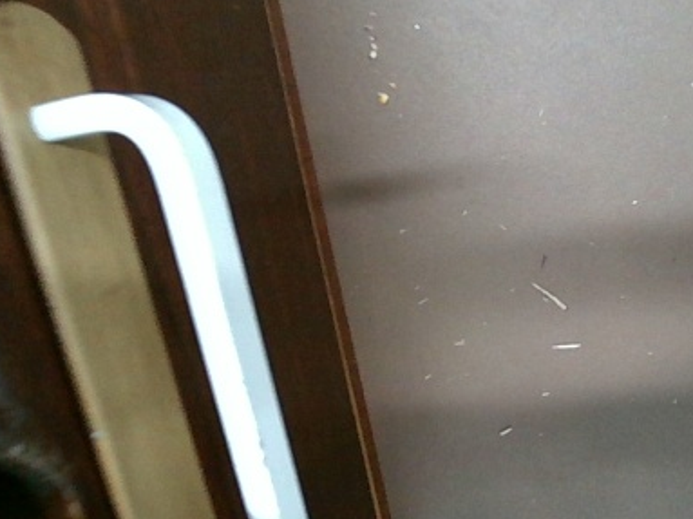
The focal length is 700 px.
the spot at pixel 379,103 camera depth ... 279mm
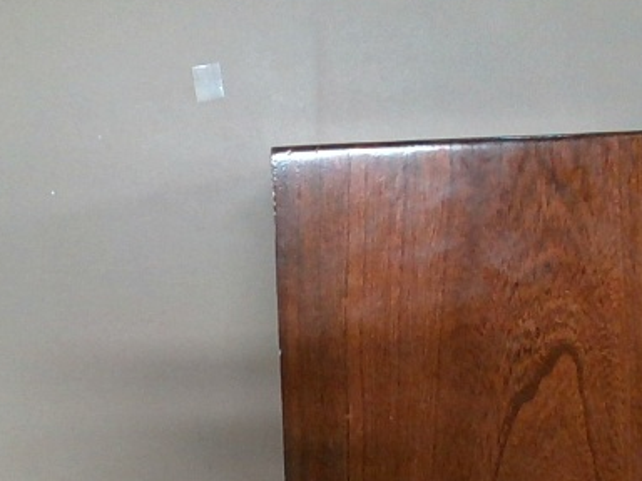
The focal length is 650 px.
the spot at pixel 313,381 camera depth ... 357mm
